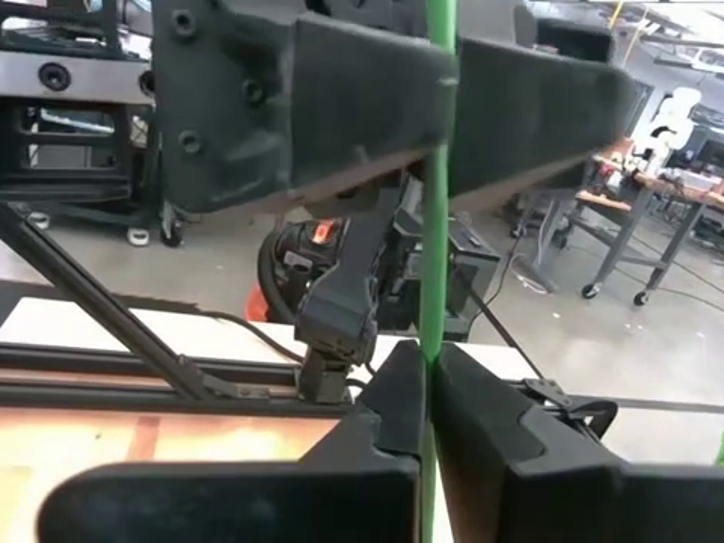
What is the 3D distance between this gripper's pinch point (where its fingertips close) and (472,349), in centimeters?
72.9

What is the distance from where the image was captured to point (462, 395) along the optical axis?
77 mm

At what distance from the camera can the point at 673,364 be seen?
298.0 cm

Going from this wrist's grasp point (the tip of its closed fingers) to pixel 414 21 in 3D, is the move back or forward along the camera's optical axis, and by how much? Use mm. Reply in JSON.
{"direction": "forward", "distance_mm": 32}

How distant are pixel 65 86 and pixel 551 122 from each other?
10.7cm

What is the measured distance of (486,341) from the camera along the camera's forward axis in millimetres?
2682

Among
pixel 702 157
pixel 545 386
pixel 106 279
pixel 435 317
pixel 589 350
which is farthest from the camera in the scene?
pixel 702 157

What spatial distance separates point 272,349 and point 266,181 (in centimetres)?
57.5

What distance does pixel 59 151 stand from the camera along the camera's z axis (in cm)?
12.6

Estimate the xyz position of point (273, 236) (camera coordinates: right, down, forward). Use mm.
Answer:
(-326, -132, 1834)

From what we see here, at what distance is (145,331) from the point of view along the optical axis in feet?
1.584

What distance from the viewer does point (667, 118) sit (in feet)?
10.391

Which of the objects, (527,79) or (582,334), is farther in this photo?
(582,334)

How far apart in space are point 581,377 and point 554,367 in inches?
5.79

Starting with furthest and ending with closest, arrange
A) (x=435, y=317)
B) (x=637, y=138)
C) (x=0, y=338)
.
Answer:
(x=637, y=138) > (x=0, y=338) > (x=435, y=317)

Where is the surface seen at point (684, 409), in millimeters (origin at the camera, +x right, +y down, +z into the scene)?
(1737, 745, 2522)

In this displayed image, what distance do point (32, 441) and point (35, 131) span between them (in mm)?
443

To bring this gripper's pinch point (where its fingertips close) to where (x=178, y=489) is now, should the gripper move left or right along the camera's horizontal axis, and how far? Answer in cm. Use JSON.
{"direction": "left", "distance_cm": 2.9}

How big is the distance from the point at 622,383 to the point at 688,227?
1717 mm

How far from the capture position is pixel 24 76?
110 mm

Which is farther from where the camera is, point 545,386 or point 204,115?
point 545,386

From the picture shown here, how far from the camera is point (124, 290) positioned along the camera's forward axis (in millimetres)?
2143

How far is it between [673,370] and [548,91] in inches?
136.21

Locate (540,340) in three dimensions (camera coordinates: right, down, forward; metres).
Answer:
(1.048, 0.402, 2.800)

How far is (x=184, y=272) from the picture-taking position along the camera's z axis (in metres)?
2.423

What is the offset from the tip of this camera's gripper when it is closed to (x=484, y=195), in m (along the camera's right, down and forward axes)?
(0.014, -0.037, 0.007)

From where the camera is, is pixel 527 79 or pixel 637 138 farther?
pixel 637 138
